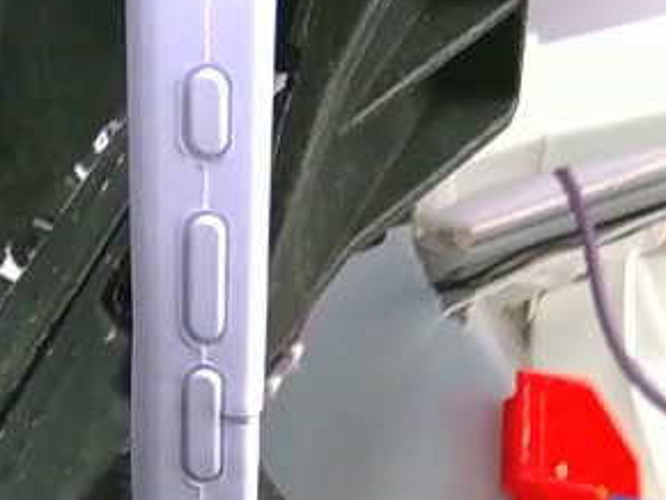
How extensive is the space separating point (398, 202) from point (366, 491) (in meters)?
0.487

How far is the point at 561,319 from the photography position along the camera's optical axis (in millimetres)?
1262

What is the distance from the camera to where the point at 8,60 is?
0.159 meters

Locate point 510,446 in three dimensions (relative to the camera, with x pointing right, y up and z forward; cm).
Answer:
(16.0, -18.0, 83.2)

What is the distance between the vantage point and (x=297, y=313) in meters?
0.143

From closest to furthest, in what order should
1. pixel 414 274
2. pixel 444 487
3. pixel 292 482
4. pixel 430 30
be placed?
pixel 430 30 → pixel 292 482 → pixel 444 487 → pixel 414 274

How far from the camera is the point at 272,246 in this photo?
13.2 centimetres

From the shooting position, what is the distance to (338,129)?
145 mm

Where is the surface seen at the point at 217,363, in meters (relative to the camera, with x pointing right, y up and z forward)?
(-0.011, -0.011, 0.084)

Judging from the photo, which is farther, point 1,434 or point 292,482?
point 292,482

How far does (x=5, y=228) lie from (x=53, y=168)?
0.018 m

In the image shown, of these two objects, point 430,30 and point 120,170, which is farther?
point 120,170

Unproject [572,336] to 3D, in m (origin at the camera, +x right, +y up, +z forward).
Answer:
(0.307, -0.115, 1.217)

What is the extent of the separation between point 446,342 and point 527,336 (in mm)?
490

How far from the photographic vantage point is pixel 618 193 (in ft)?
2.529

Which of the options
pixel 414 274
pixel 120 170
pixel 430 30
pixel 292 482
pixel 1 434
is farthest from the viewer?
pixel 414 274

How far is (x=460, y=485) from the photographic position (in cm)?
75.2

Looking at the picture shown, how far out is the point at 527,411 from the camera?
838 millimetres

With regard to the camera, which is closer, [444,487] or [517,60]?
[517,60]

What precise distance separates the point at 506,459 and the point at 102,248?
1.617ft

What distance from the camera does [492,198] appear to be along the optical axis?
83.1cm
